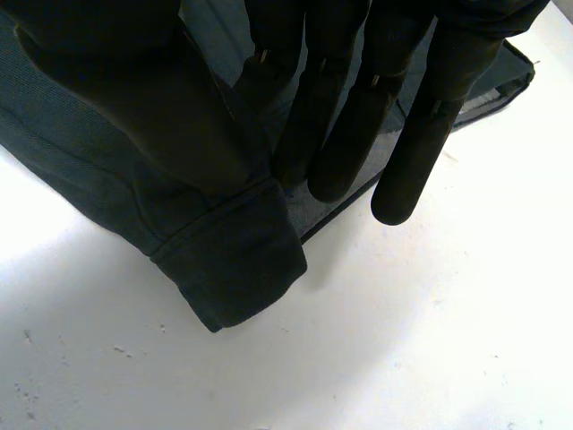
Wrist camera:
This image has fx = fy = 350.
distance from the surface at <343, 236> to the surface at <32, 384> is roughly 0.145 m
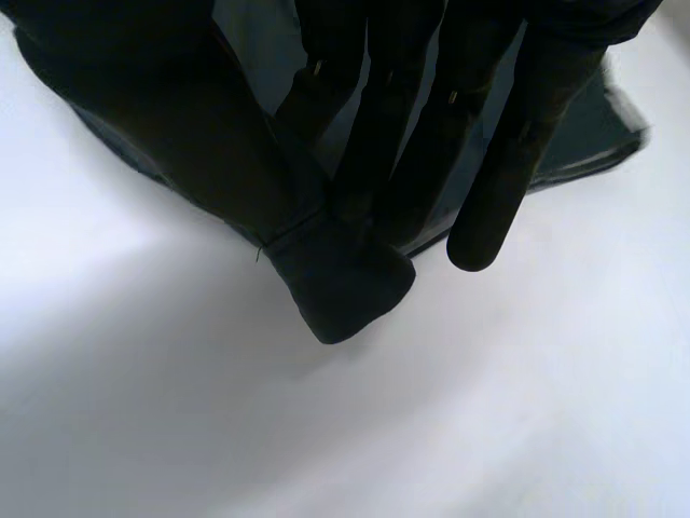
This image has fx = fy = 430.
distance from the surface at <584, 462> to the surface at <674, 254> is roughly 0.223 m
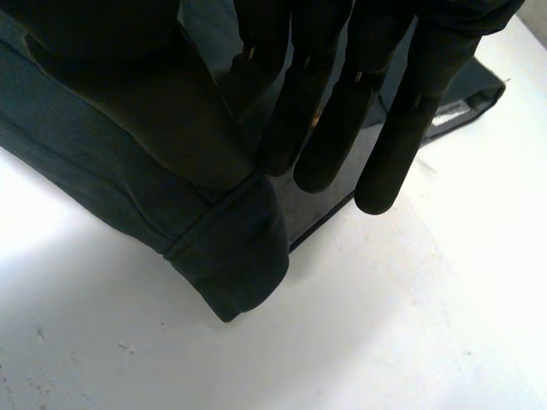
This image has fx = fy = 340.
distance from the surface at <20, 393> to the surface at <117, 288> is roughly 0.045 m
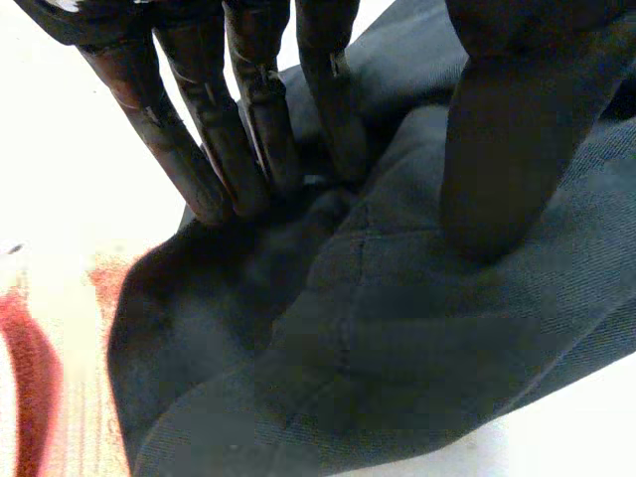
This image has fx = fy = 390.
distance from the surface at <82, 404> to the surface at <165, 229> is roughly 0.087 m
